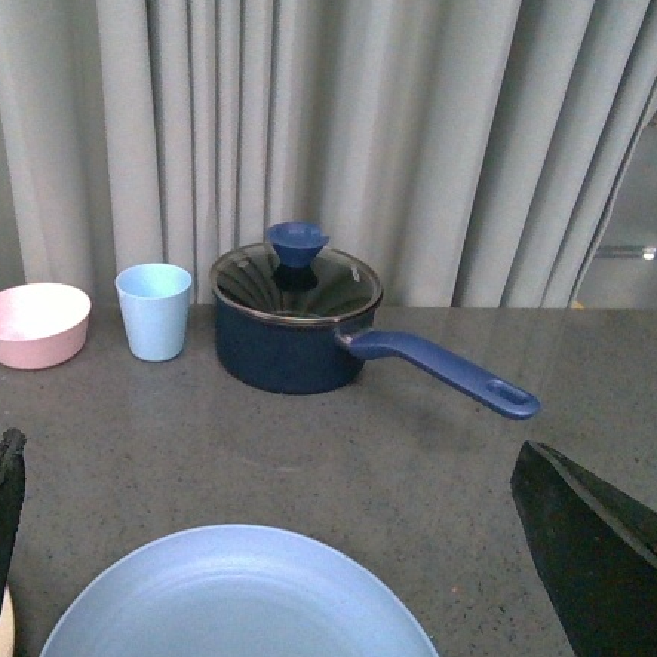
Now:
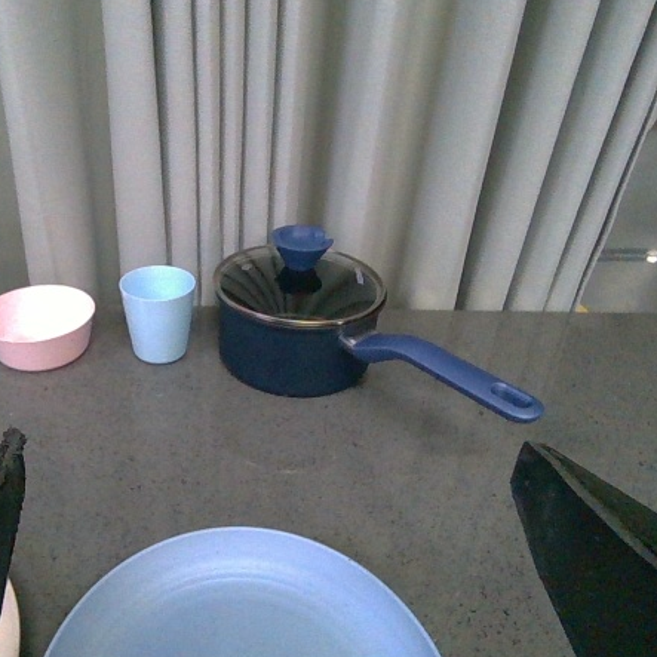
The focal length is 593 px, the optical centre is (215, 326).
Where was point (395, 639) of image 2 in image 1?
[391, 636]
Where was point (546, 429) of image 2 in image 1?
[542, 425]
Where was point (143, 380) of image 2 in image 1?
[139, 378]
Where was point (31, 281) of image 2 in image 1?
[27, 279]
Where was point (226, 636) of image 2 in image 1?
[222, 634]
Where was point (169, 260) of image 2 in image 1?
[165, 258]
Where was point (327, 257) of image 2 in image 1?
[322, 254]
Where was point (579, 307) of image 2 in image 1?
[575, 304]
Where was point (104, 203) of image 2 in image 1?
[100, 201]
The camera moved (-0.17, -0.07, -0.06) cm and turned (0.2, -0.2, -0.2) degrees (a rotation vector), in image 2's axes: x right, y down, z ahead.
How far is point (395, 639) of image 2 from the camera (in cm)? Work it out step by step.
In image 1: (391, 636)
Lens distortion: small
Corrected for the turn = (391, 636) rotated by (-0.2, 0.2, 0.2) degrees = (392, 640)
Shift in x = 392 - 395 = -3 px, too small to triangulate
Estimated depth ≈ 34.0 cm
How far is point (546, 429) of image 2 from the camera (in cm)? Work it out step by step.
In image 1: (542, 425)
Lens distortion: small
Corrected for the turn = (542, 425) rotated by (-0.2, 0.2, 0.2) degrees = (545, 428)
Shift in x = 545 - 546 = -1 px, too small to triangulate
Estimated depth ≈ 53.0 cm
